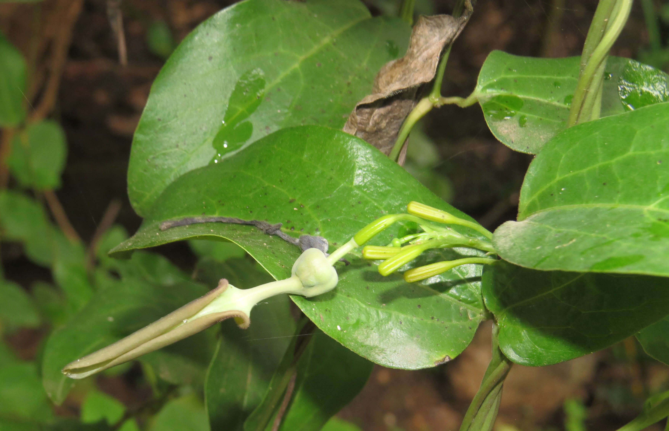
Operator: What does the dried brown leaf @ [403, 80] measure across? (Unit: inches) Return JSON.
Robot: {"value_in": 0.4}
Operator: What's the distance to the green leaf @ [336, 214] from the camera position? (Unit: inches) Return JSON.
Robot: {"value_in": 5.5}
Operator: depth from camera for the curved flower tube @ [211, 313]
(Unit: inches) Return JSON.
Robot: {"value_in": 4.7}
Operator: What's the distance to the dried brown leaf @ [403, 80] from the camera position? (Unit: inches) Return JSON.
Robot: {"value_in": 6.2}
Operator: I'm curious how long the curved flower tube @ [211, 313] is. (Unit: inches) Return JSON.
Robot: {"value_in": 2.2}
